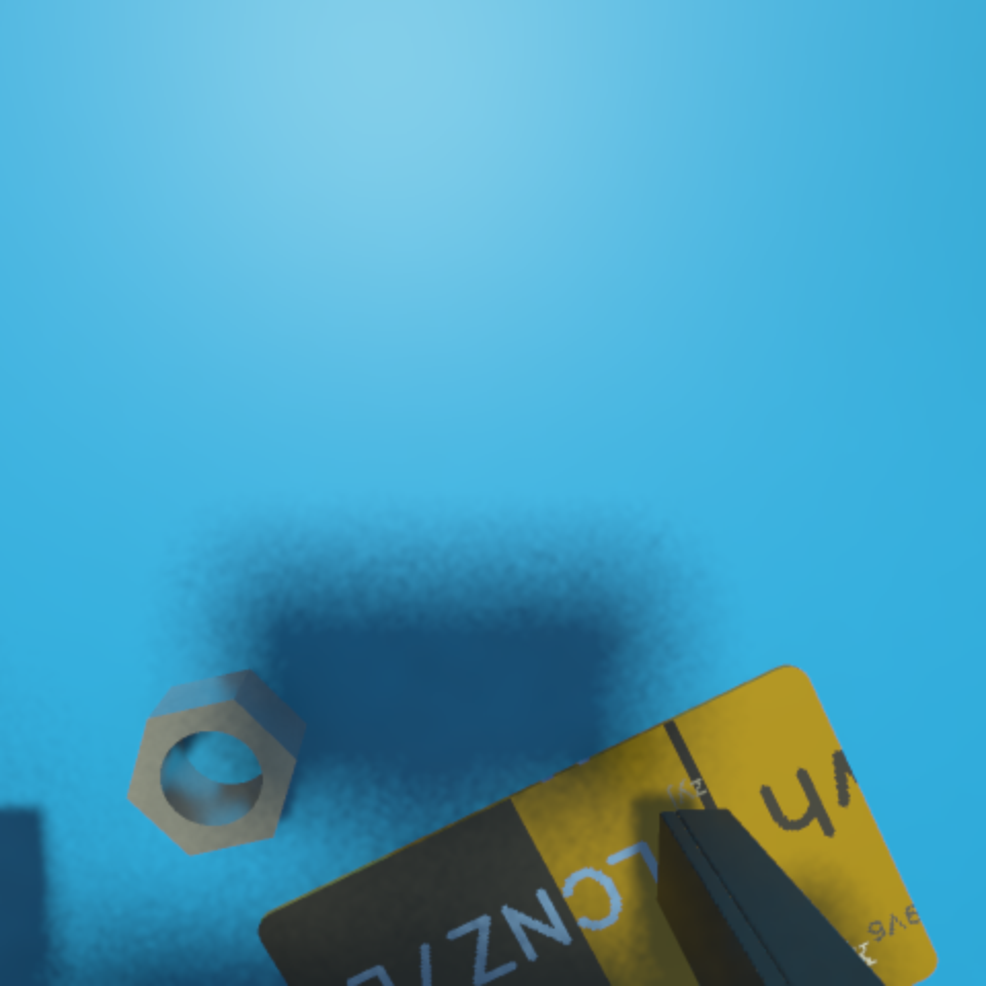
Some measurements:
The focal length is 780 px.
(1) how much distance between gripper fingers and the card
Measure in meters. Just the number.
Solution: 0.040
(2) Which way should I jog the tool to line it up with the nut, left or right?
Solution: left
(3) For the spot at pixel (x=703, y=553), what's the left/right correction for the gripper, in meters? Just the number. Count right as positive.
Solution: +0.050
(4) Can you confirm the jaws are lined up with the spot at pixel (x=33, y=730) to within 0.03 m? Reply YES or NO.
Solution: NO
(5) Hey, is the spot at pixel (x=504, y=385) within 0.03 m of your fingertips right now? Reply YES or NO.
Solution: NO
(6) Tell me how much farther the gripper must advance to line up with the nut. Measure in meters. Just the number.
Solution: 0.009
